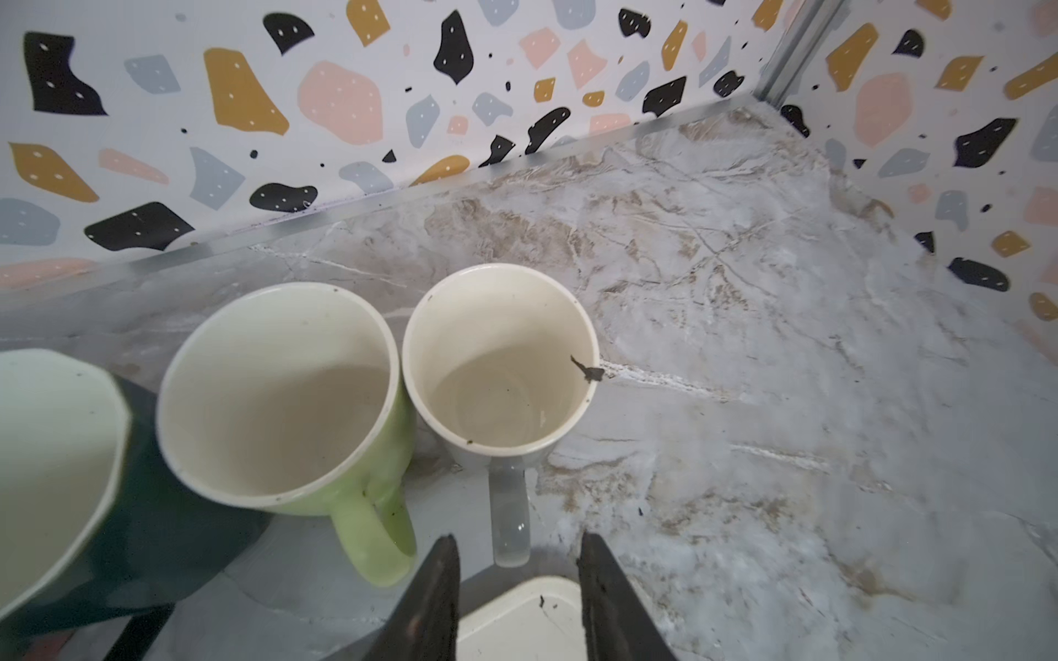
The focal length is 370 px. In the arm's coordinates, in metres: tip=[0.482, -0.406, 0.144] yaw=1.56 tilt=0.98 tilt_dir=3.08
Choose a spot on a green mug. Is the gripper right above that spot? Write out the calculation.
Green mug: at (274, 389)
Where the gripper would land: (508, 565)
Error right in the picture ≈ -0.107 m
Error up in the picture ≈ 0.067 m
Picture right, in the arm's axes = (cos(yaw), sin(yaw)) = (cos(1.56), sin(1.56)) = (0.011, 1.000)
Picture up, in the arm's axes = (-sin(yaw), cos(yaw)) = (-1.000, 0.011)
Move = error right × picture right + error up × picture up = -0.107 × (0.011, 1.000) + 0.067 × (-1.000, 0.011) = (-0.068, -0.106) m
New position = tip + move = (0.482, -0.406) + (-0.068, -0.106) = (0.414, -0.512) m
Length of the move = √((-0.068)² + (-0.106)²) = 0.126 m
Lined up (within 0.02 m)? 0.126 ≥ 0.02, so no
